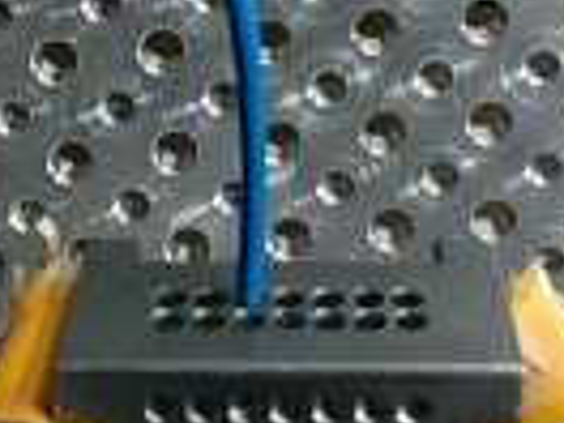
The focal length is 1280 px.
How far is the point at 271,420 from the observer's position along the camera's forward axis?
0.104m

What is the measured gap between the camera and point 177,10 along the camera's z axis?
23.3 centimetres

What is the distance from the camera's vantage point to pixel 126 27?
0.769 ft

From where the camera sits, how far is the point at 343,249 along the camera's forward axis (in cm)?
25.2

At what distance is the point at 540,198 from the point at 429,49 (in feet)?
0.123

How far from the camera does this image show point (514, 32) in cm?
23.6

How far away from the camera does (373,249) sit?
252 millimetres

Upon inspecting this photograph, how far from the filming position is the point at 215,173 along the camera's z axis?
246 millimetres

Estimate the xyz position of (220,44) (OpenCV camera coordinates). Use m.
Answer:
(-0.011, -0.031, 0.236)

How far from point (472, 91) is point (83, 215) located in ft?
0.256

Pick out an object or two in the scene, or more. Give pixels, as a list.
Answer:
- dark grey connector (288, 335)

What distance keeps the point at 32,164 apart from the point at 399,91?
7.1 centimetres

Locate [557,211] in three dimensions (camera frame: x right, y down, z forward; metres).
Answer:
(0.053, 0.000, 0.249)

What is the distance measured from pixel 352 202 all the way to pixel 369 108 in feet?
0.063

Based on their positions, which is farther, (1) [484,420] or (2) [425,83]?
(2) [425,83]

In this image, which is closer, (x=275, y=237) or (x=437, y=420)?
(x=437, y=420)

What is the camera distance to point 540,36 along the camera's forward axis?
23.6cm
